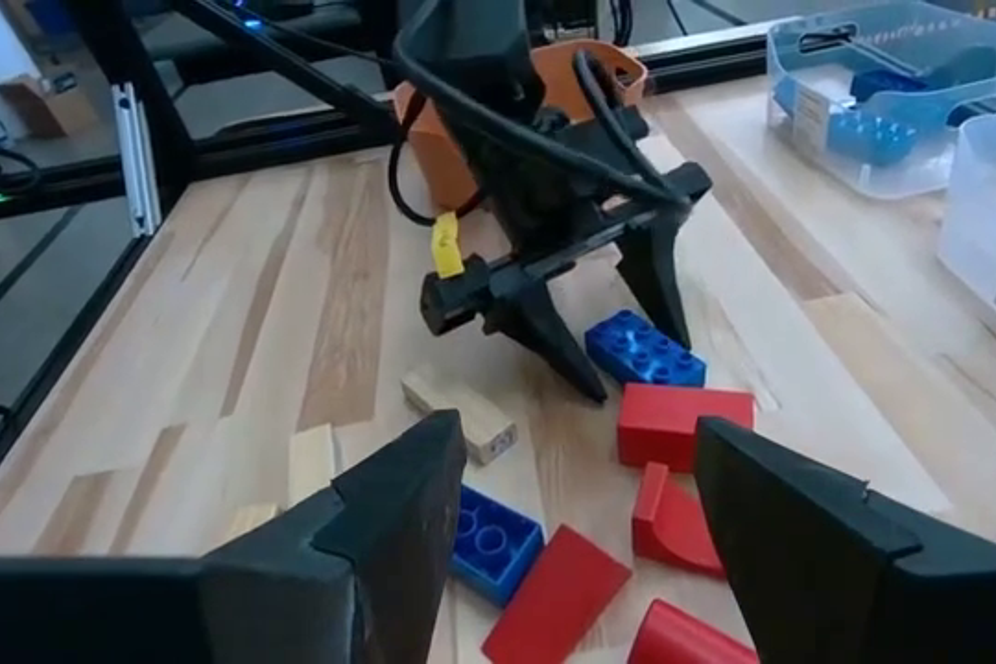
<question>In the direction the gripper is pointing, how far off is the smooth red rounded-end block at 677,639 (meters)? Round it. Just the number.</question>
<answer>0.06</answer>
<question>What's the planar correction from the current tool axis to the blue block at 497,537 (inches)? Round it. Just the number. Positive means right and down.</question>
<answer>[-1, 4]</answer>
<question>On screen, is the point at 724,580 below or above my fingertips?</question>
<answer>below</answer>
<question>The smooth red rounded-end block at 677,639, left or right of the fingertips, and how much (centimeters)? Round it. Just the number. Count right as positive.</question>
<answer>4</answer>
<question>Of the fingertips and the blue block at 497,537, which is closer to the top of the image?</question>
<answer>the fingertips</answer>
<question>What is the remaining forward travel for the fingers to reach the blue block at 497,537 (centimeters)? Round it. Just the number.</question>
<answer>12</answer>
